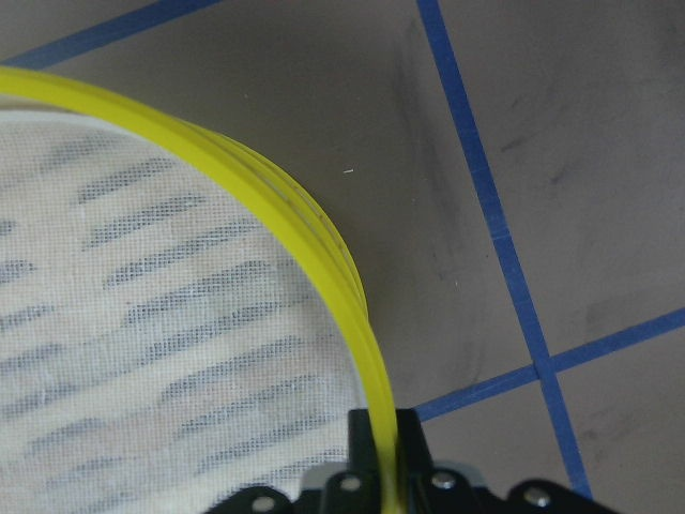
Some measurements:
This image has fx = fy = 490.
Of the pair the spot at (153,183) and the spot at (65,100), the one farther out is the spot at (153,183).
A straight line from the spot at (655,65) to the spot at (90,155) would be 26.3 cm long.
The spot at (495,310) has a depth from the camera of 26.3 cm.
